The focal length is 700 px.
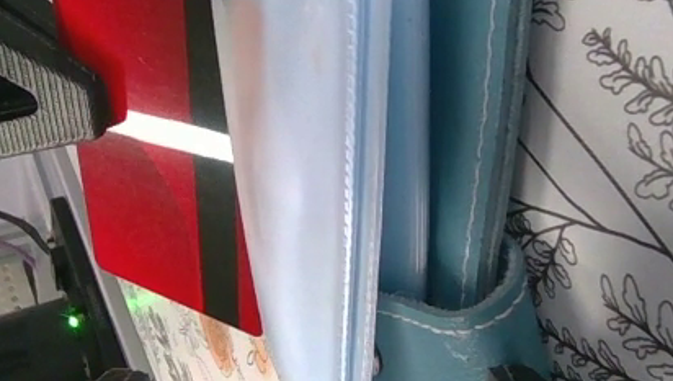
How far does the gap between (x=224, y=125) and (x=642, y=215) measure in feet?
0.28

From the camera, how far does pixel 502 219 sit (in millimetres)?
95

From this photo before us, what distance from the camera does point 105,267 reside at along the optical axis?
0.18 meters

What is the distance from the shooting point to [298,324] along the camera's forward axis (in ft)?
0.39

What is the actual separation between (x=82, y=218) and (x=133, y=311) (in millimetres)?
112

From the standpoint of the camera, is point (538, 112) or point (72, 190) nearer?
point (538, 112)

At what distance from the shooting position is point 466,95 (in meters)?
0.09

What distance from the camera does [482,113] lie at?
8.8 cm

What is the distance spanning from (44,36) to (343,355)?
102 millimetres

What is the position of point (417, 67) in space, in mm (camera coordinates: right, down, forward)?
(10, -16, 89)

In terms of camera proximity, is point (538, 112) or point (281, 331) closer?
point (538, 112)

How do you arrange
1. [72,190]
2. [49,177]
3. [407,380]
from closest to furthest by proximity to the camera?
[407,380] < [72,190] < [49,177]

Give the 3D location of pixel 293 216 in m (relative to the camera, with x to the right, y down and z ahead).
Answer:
(-0.007, 0.004, 0.112)

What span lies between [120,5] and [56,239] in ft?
1.23

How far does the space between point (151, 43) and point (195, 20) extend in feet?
0.04

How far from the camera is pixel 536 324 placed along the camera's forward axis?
0.10 meters

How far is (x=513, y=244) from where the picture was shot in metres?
0.10

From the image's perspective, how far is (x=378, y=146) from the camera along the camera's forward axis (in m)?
0.09

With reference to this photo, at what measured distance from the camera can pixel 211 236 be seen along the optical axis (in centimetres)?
15.9

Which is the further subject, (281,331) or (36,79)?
(36,79)

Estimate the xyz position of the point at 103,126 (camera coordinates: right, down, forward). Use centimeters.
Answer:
(-5.4, -1.5, 15.9)

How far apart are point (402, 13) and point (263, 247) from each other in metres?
0.05

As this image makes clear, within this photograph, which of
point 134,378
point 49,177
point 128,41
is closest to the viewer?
point 134,378
